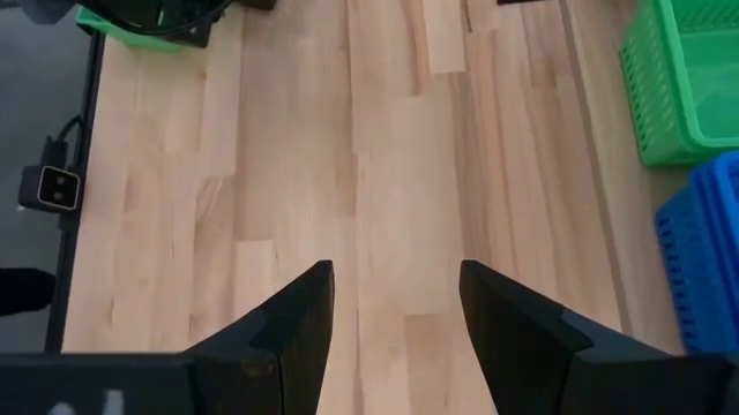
Prompt: fingers -> the green basket at 673,97: lateral, vertical, depth?
Response: Move the gripper 0.148 m right, 0.043 m up and 0.105 m forward.

Prompt: How far is the blue basket at 699,217 displaced sideways from the gripper fingers?
Response: Close to 0.149 m right.

Prompt: In gripper-forward terms, how far away is the blue basket at 699,217 from the tips?
Response: Looks like 0.071 m.

